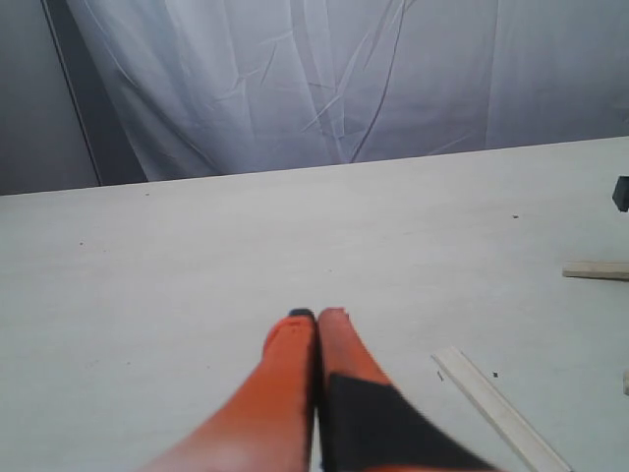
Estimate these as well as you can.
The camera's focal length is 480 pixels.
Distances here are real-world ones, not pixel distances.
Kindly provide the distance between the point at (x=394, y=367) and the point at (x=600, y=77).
70 cm.
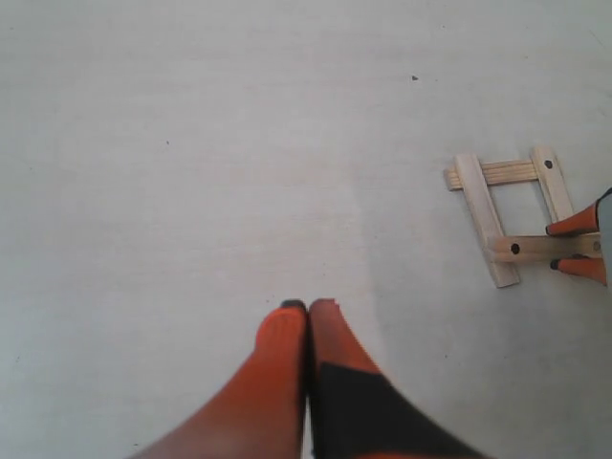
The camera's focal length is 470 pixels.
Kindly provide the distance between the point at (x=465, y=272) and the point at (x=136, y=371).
25 cm.
